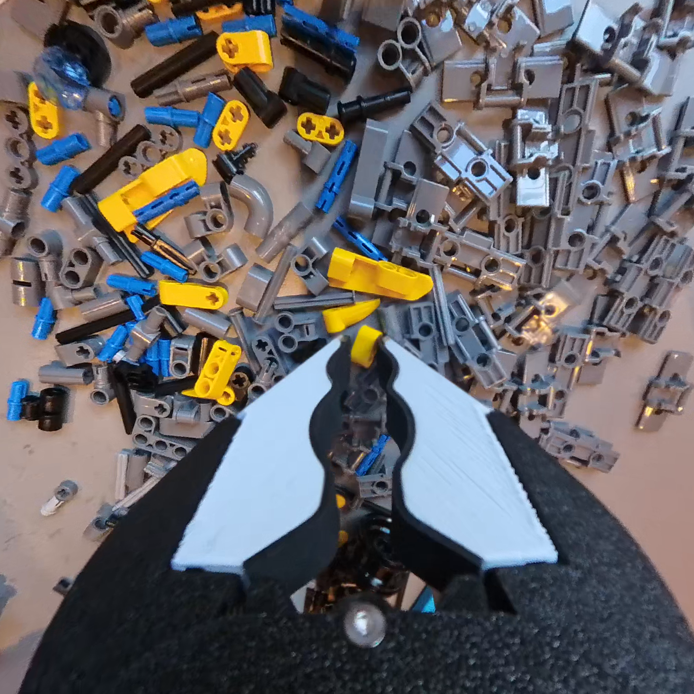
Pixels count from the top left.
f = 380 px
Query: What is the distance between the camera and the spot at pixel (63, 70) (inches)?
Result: About 5.0 in
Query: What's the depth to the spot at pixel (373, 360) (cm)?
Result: About 15.4 cm
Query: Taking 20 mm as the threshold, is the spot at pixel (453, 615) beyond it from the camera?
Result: Yes
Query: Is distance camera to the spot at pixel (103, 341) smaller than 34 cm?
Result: Yes
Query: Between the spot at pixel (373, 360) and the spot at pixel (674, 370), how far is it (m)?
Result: About 0.134 m
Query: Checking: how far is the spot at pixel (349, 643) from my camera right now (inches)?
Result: About 1.8 in
